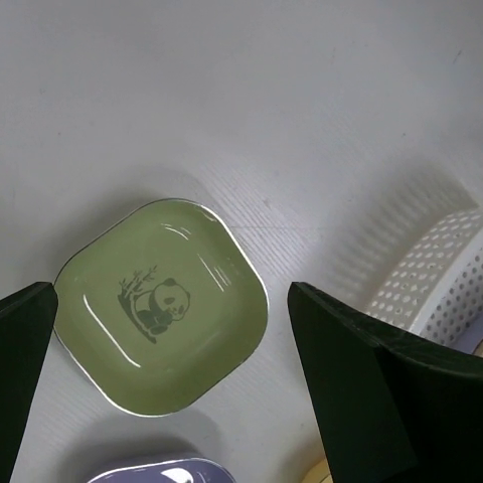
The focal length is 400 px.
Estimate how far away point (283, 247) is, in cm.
33.9
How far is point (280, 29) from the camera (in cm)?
32.0
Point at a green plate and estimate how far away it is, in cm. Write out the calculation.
Pixel: (164, 302)
Endpoints: (82, 367), (239, 248)
Size in pixels = √((239 - 82)² + (367 - 248)²) = 197 px
Physical size ≈ 14.8 cm
Depth = focal length · physical size / size in pixels = 400 · 14.8 / 197 = 30.1 cm
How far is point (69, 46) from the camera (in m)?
0.285
